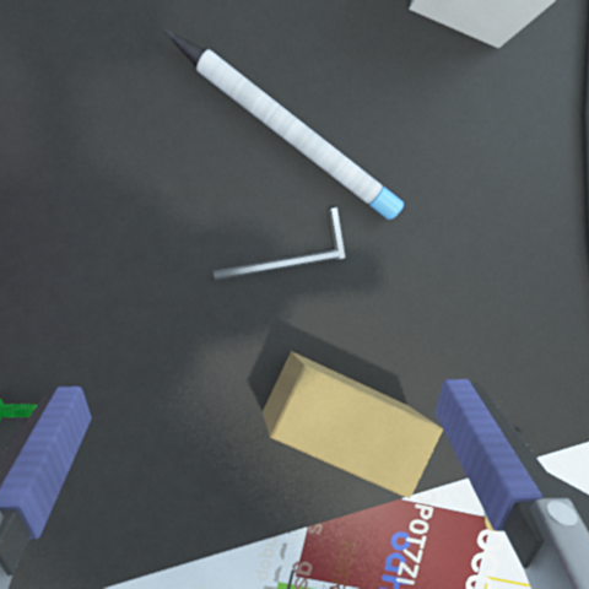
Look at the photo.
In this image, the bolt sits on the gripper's left.
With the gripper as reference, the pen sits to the right.
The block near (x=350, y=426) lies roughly 5cm from the fingertips.
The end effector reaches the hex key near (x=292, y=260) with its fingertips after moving 1cm to the right, 0cm up and 7cm forward.
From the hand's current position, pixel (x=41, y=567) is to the left.
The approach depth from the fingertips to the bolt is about 3cm.
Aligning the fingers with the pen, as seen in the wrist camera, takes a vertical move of 5cm up.
